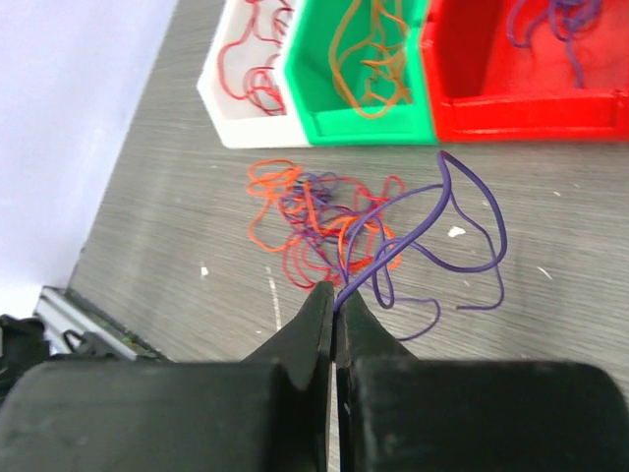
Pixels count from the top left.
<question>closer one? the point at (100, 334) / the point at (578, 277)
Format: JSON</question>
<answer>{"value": "point at (578, 277)"}</answer>
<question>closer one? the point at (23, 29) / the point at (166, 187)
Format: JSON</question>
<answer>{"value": "point at (166, 187)"}</answer>
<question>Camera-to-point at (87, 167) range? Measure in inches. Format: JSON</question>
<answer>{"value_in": 29.7}</answer>
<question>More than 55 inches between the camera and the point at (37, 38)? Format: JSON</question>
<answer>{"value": false}</answer>
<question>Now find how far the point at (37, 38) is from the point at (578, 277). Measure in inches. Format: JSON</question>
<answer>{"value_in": 31.2}</answer>
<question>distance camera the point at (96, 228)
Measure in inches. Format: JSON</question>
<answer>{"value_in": 26.5}</answer>
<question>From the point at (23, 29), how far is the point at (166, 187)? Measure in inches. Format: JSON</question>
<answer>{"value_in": 14.0}</answer>
